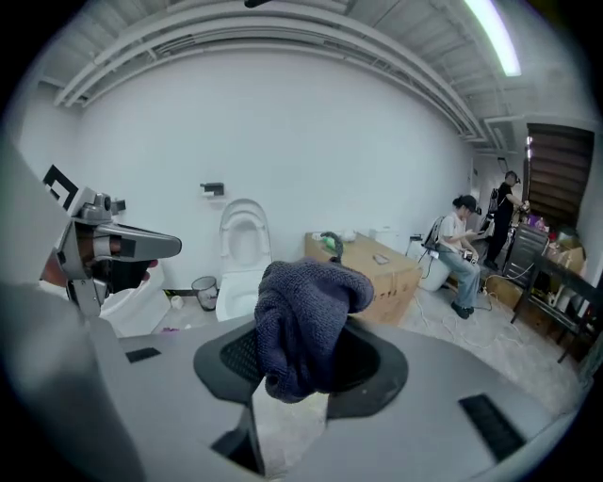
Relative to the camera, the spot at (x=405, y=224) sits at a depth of 5.2ft.
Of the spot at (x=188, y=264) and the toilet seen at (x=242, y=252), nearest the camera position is the toilet seen at (x=242, y=252).
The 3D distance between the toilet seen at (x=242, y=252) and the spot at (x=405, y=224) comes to 6.2ft.
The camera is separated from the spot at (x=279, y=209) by 4.0ft.
